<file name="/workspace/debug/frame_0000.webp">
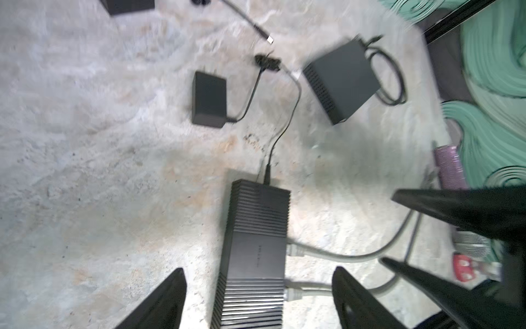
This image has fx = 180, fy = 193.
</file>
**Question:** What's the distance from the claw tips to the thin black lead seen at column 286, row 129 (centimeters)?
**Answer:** 20.4

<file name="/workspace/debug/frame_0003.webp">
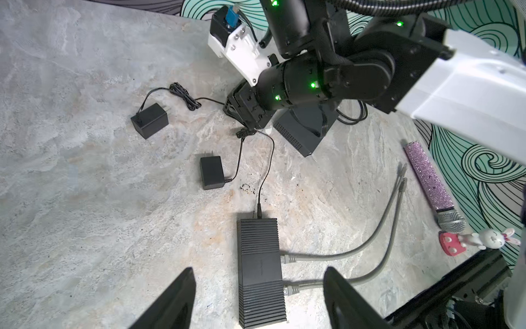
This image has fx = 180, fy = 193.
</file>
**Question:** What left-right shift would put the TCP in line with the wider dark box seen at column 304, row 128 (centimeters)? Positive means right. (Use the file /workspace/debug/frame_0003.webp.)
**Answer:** 10.8

